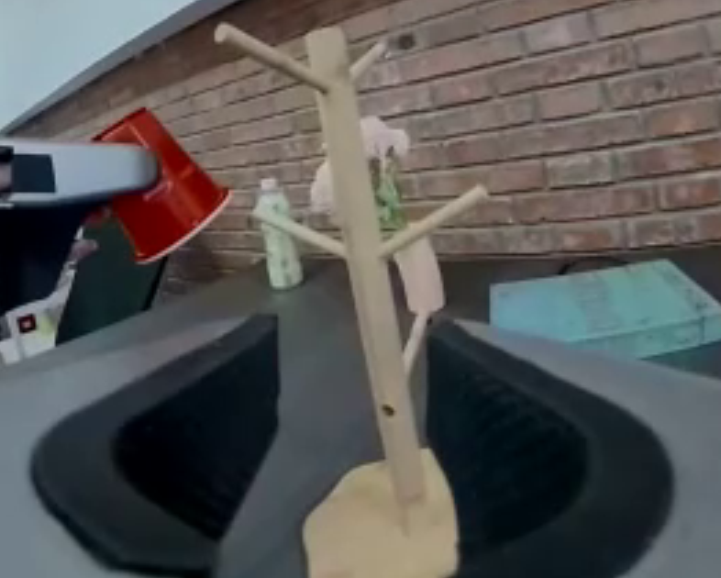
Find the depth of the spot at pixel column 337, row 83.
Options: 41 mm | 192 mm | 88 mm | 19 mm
192 mm
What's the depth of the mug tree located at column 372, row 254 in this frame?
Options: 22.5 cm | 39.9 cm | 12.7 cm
22.5 cm
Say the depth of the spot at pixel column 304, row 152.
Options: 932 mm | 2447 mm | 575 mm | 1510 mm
932 mm
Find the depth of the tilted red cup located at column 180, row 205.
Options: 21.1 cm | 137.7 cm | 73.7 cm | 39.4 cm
21.1 cm
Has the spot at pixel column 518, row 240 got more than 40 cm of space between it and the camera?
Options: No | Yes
Yes
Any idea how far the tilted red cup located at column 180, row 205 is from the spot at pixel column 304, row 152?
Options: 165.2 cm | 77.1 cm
77.1 cm
